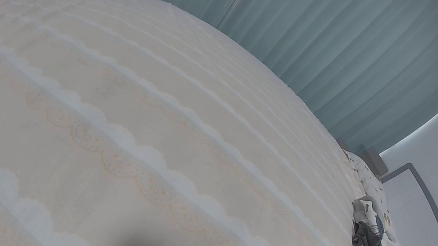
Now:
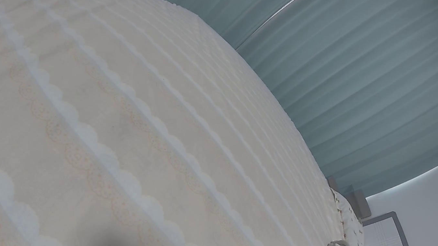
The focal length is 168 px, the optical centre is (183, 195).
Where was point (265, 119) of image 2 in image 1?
[261, 82]
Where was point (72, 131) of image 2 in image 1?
[54, 98]
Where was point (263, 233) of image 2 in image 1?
[286, 186]
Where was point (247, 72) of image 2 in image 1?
[233, 45]
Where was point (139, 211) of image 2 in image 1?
[136, 162]
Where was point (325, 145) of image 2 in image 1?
[328, 106]
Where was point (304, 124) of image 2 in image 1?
[303, 89]
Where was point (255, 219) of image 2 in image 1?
[274, 171]
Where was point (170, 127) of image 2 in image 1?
[159, 86]
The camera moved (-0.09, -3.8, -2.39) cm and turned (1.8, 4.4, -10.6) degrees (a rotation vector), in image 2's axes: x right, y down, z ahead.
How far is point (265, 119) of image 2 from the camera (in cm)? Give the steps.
In image 1: (261, 82)
Lens distortion: too large to triangulate
Estimated depth ~ 45.5 cm
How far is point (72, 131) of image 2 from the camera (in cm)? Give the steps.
In image 1: (54, 98)
Lens distortion: too large to triangulate
Estimated depth ~ 11.9 cm
